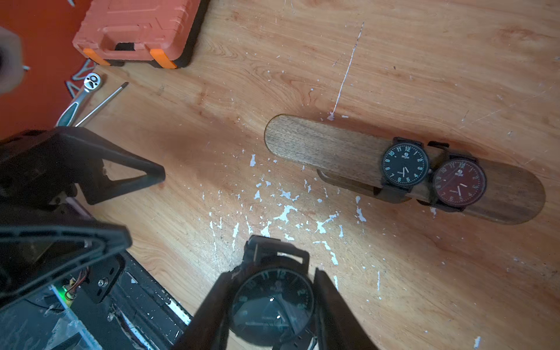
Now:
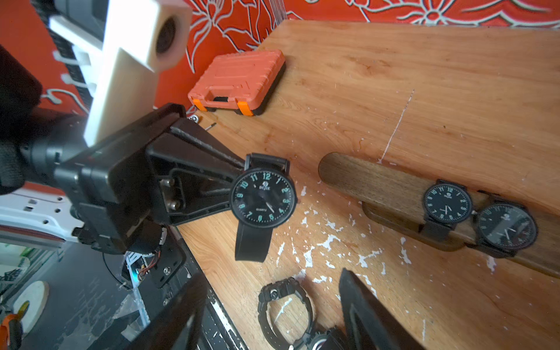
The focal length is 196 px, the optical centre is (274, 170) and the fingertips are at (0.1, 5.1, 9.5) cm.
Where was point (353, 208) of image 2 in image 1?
[308, 172]
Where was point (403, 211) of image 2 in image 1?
[360, 177]
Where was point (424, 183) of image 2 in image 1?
[381, 144]
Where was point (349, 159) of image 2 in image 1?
[299, 123]
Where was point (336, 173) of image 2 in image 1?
[286, 141]
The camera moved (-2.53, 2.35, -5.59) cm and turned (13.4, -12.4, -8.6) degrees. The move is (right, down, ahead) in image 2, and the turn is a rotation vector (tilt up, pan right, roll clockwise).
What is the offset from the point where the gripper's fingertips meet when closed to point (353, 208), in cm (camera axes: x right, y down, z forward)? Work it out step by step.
Same point in image 1: (308, 172)
Lens distortion: small, but non-square pixels can throw off triangulation
Depth ≈ 32.6 cm
Right of the camera ≈ 13.3 cm
Down from the camera ≈ 5.8 cm
From the fingertips = (right, down, depth) - fingertips = (13.3, 5.8, 32.6) - (0.1, 5.1, 9.5) = (13.2, 0.7, 23.1) cm
Between the fingers? no
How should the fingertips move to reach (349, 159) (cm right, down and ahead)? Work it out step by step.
Same point in image 1: (299, 123)
Lens distortion: small, but non-square pixels can throw off triangulation
Depth ≈ 27.4 cm
Right of the camera ≈ 10.6 cm
Down from the camera ≈ -1.4 cm
From the fingertips = (right, down, depth) - fingertips = (10.6, -1.4, 27.4) - (0.1, 5.1, 9.5) = (10.5, -6.5, 17.9) cm
Between the fingers? no
